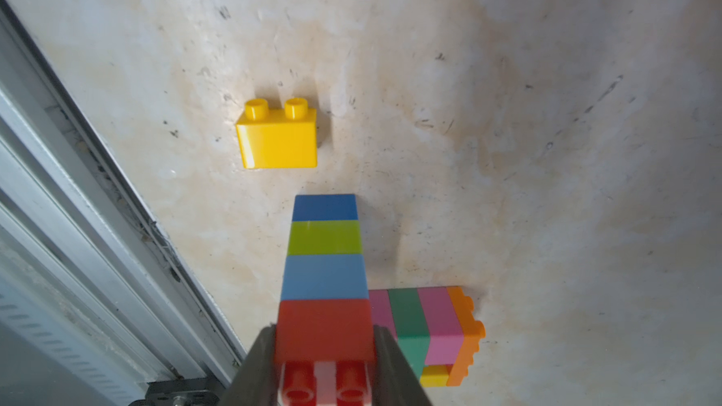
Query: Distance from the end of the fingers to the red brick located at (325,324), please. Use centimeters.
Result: 1.0 centimeters
